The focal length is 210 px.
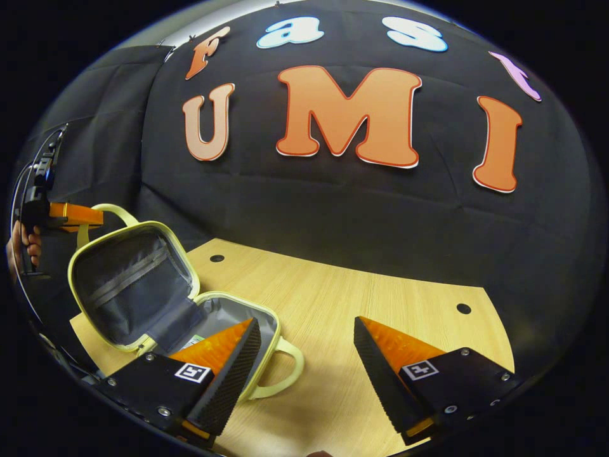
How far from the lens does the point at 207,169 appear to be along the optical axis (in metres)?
0.641

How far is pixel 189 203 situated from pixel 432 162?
87.4 cm

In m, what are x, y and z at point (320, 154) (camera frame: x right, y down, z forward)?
(0.040, -0.218, 0.497)

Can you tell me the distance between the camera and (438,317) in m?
0.418

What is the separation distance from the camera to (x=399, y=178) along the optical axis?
0.455 meters

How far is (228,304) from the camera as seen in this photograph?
405 millimetres

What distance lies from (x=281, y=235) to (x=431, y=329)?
21.99 inches

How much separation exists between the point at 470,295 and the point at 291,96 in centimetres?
89.1

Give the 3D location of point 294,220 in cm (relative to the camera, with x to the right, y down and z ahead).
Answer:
(-3.0, -2.8, 62.6)

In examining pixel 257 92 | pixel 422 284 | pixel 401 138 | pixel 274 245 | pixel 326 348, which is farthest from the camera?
pixel 274 245

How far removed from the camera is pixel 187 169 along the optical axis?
67.3cm

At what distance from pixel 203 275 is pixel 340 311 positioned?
1.416 feet

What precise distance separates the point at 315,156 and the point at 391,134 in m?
0.207

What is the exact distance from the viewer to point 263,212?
65.2cm

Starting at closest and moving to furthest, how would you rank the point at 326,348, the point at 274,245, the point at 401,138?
the point at 326,348, the point at 401,138, the point at 274,245

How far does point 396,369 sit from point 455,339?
1.593 ft

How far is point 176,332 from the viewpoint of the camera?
30.1 cm

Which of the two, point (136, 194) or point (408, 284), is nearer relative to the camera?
point (408, 284)

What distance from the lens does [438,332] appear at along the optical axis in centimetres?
36.7

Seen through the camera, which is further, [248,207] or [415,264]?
[248,207]

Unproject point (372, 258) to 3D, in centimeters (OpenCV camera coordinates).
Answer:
(21.0, 10.4, 59.6)

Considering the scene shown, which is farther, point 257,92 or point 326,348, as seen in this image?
point 257,92

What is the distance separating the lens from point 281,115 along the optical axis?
0.476 metres
